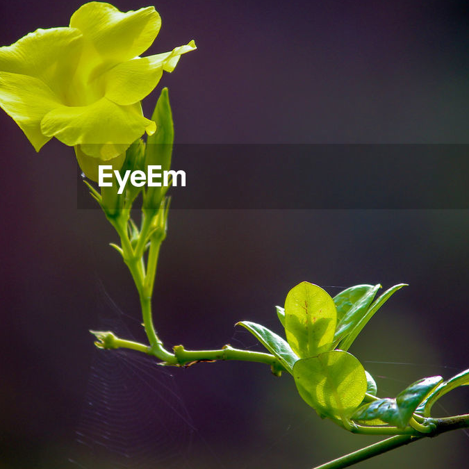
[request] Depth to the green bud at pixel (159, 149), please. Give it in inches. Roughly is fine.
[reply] 7 inches.
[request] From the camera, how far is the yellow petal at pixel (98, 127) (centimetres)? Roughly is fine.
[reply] 17 centimetres.
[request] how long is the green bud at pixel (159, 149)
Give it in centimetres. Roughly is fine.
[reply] 3 centimetres.
